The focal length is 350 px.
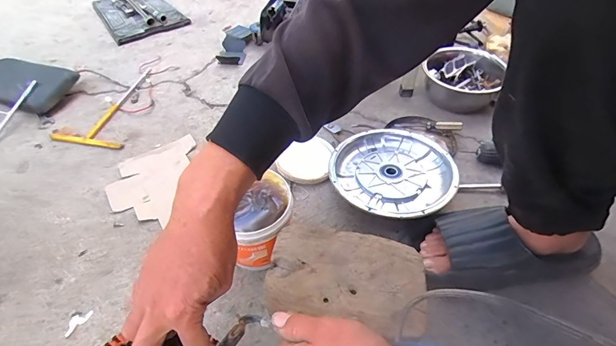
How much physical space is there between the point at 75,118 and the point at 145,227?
0.395m

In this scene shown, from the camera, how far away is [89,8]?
3.704ft

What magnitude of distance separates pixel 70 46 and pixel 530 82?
113.8 cm

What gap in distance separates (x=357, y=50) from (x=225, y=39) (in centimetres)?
81.6

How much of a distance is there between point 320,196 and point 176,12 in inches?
34.93

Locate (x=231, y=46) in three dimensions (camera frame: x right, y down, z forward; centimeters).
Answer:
(-21.9, -36.1, 99.7)

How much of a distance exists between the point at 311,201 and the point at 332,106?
1.054ft

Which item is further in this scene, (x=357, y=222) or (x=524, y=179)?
(x=357, y=222)

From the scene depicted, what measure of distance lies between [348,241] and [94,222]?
455 mm

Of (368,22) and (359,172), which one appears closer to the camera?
(368,22)

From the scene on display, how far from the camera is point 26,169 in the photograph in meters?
0.682

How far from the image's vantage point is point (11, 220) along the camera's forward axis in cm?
59.4

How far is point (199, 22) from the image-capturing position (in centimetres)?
112.3

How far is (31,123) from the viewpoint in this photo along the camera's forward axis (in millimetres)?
759

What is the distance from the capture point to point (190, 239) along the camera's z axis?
0.918 ft

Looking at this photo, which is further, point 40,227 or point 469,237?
point 40,227

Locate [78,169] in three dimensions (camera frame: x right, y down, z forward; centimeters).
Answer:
(-46.2, -0.7, 68.3)

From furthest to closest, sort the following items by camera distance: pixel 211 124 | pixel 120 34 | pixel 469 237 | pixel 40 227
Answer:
pixel 120 34 > pixel 211 124 > pixel 40 227 > pixel 469 237

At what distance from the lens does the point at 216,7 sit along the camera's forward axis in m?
1.199

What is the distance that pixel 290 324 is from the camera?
290mm

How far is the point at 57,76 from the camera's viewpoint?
82.0 centimetres

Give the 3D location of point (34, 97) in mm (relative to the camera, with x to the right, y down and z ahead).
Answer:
(-620, -170, 768)

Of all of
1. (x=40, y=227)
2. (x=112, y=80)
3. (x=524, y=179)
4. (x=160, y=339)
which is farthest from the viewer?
(x=112, y=80)
